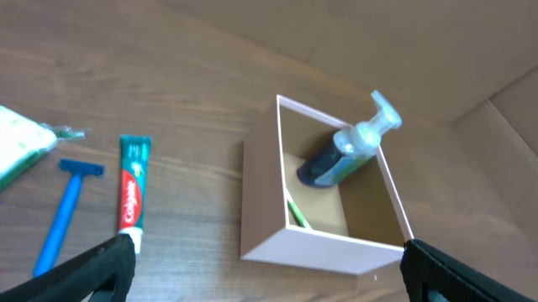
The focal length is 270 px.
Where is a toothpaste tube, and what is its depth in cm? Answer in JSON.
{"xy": [135, 143], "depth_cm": 32.4}
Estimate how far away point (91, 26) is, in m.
0.41
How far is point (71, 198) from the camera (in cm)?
25.1
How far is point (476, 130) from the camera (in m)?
0.94
